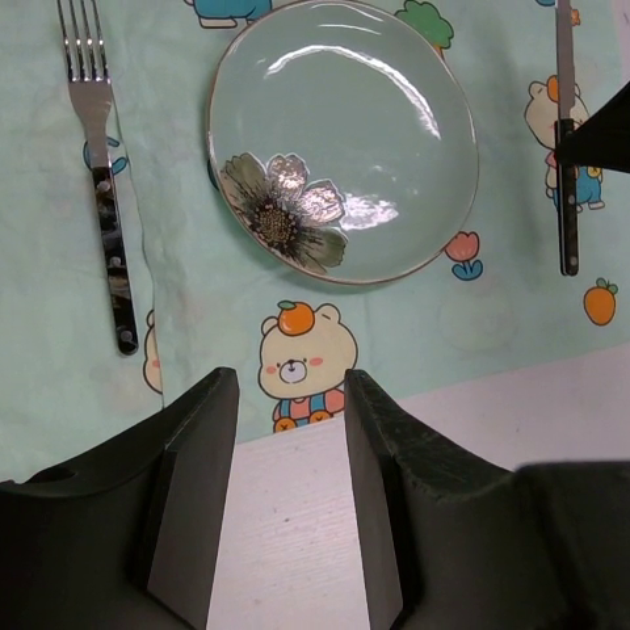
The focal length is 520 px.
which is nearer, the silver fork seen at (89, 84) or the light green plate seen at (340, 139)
The silver fork.
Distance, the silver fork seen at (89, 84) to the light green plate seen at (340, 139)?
0.167 m.
